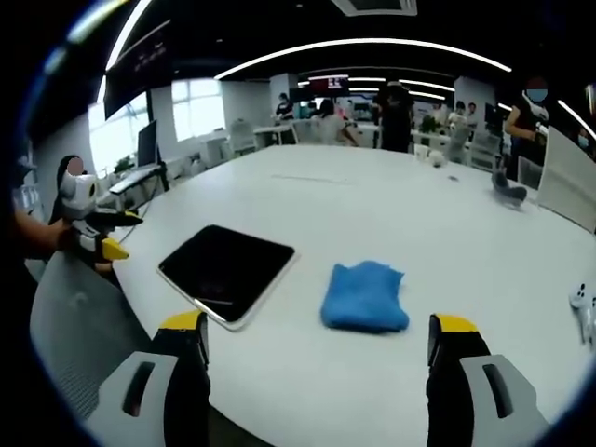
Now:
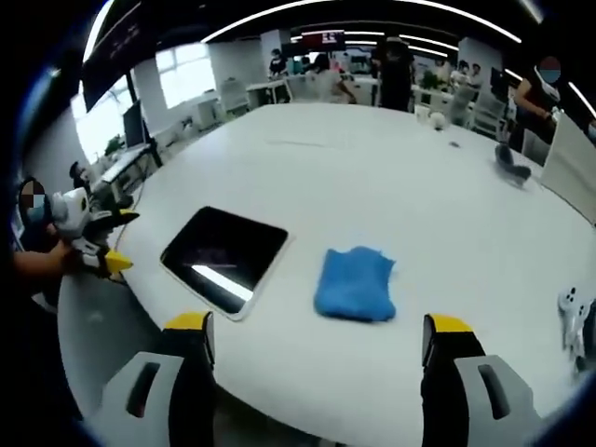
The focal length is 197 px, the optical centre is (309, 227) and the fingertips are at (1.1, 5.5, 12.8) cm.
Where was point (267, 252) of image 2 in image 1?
[272, 268]
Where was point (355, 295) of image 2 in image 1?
[364, 304]
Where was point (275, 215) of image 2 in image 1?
[281, 236]
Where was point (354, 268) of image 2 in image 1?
[362, 280]
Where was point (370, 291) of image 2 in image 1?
[379, 300]
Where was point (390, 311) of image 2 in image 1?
[403, 320]
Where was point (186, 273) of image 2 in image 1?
[185, 283]
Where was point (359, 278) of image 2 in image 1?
[367, 289]
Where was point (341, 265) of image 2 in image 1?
[348, 278]
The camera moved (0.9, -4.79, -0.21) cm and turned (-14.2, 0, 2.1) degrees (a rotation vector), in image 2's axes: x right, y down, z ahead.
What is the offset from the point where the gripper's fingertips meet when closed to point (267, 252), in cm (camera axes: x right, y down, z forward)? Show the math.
Match in image 1: (272, 268)
Lens distortion: small
With the camera's turn undone = (272, 268) rotated by (14.2, 0, -2.1) degrees = (273, 220)
Parallax in y = 220 - 252 = -32 px
Pixels from centre = 220 - 227 = -7 px
Depth = (focal length * move down - pixels from centre * move ahead) / parallax = (197 * (-4.79) - (-7) * (-0.21)) / (-32) = (-943.63 - 1.47) / (-32) = -945.1 / (-32) = 29.5 cm
Right of the camera: about -6.4 cm
Down from the camera: about 3.9 cm
From the fingertips = (right, down, depth) - fingertips = (-6.4, 3.9, 29.5) - (1.1, 5.5, 12.8) = (-7.5, -1.6, 16.7) cm
Between the fingers? no
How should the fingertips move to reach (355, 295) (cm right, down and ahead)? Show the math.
Match in image 1: (364, 304)
Lens distortion: small
With the camera's turn undone = (364, 304) rotated by (14.2, 0, -2.1) degrees = (362, 250)
Parallax in y = 250 - 295 = -45 px
Pixels from centre = 250 - 227 = 23 px
Depth = (focal length * move down - pixels from centre * move ahead) / parallax = (197 * (-4.79) - 23 * (-0.21)) / (-45) = (-943.63 - (-4.83)) / (-45) = -938.8 / (-45) = 20.9 cm
Right of the camera: about 5.2 cm
Down from the camera: about 7.8 cm
From the fingertips = (right, down, depth) - fingertips = (5.2, 7.8, 20.9) - (1.1, 5.5, 12.8) = (4.1, 2.3, 8.1) cm
Between the fingers? no
